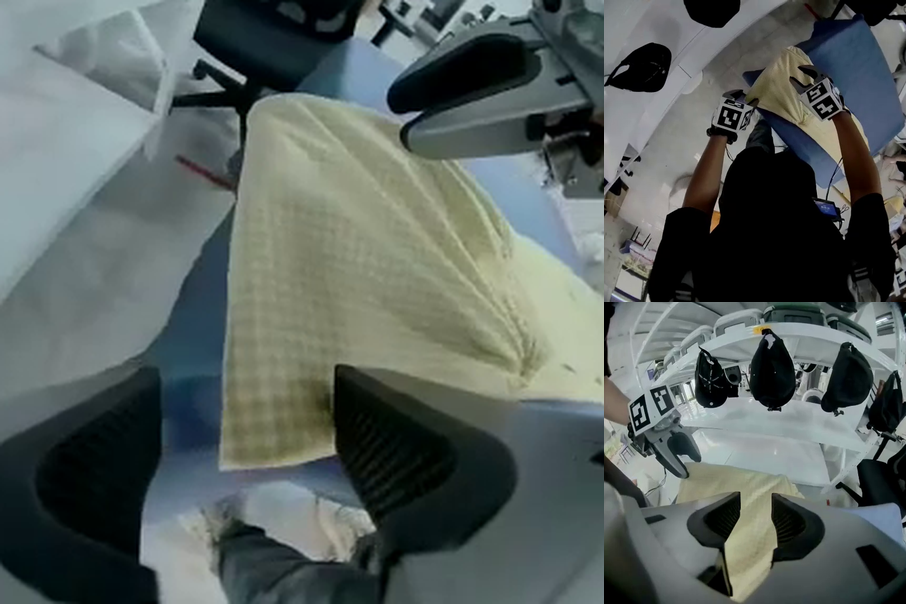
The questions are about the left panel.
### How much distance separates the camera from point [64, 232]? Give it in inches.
26.2 in

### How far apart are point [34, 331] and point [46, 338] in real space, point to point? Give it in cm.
3.3 cm

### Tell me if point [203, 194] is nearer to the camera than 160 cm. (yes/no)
Yes

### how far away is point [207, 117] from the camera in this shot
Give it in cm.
106.4 cm

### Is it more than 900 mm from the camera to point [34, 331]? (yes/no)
No

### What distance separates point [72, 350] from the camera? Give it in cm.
61.9 cm

